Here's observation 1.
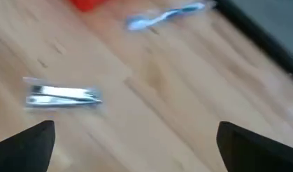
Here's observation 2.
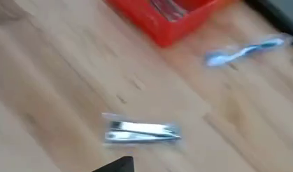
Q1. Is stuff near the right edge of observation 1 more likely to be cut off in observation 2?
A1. Yes.

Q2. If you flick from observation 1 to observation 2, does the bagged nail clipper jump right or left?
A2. Right.

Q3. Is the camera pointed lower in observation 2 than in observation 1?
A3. No.

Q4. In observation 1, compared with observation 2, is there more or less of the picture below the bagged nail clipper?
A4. More.

